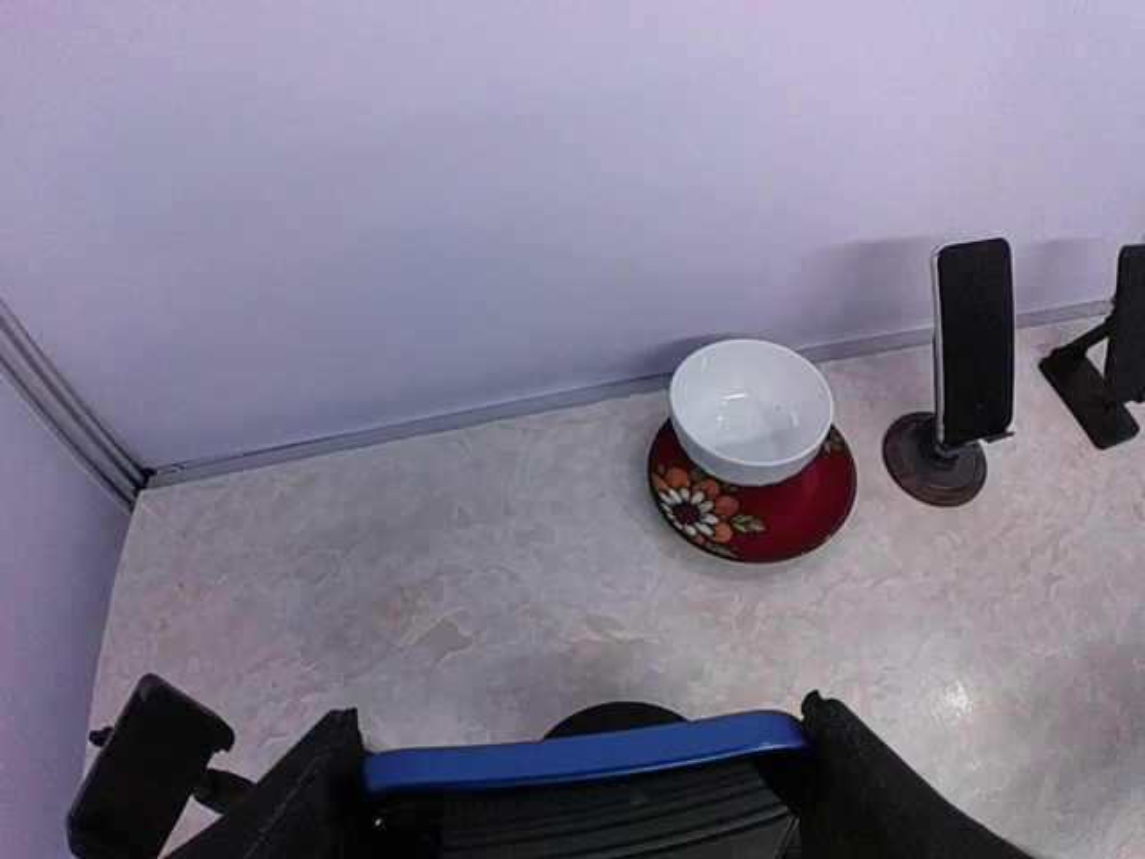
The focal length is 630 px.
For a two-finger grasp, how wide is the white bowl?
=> about 115 mm
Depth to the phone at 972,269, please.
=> about 354 mm
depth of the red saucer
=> about 445 mm
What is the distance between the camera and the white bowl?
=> about 476 mm
